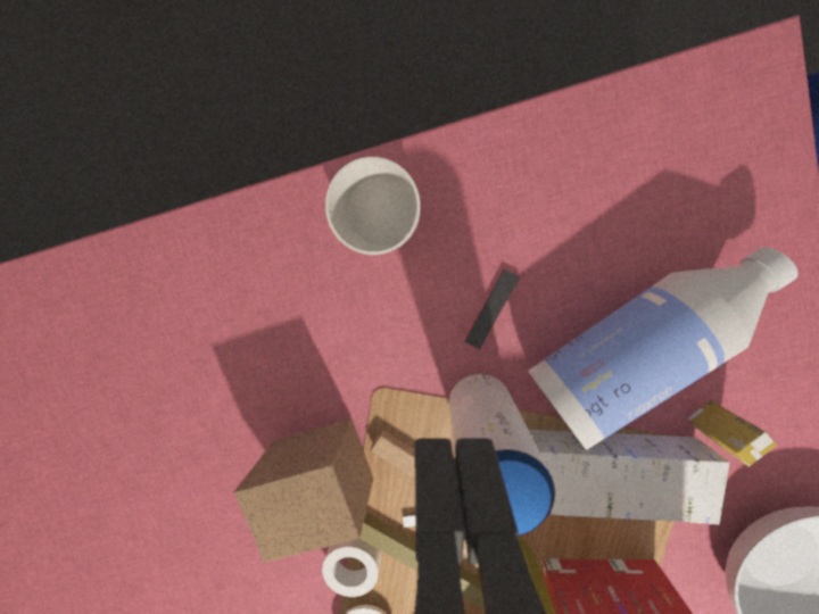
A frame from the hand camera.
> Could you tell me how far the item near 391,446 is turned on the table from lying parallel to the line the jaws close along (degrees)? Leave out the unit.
33
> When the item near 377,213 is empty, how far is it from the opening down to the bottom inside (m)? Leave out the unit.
0.049
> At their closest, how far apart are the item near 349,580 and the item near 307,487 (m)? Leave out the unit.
0.046
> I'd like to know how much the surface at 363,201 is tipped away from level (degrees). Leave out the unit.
0
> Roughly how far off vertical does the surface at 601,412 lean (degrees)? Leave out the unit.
88
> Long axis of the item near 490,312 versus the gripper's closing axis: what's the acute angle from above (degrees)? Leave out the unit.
63
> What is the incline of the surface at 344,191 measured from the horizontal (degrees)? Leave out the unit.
84
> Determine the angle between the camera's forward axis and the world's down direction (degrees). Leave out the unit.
10
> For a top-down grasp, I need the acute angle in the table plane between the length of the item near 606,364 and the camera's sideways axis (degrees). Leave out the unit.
37
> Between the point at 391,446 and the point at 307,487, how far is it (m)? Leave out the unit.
0.083
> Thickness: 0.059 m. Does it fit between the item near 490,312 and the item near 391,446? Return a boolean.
True
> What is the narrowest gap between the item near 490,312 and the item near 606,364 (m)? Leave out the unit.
0.042
